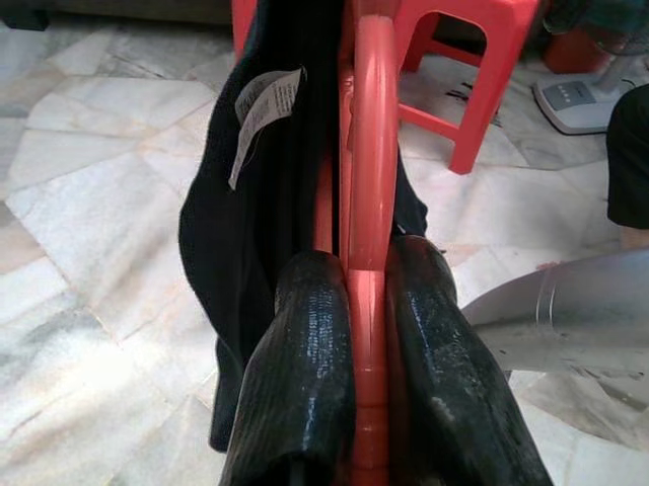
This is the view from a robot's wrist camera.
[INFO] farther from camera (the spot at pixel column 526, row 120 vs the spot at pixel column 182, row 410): the spot at pixel column 526, row 120
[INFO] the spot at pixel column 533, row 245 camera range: 0.996m
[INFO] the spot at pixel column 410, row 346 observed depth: 0.063m
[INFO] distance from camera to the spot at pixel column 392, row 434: 0.066m
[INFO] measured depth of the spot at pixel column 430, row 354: 0.060m
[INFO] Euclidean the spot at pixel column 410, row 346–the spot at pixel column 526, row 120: 1.341m
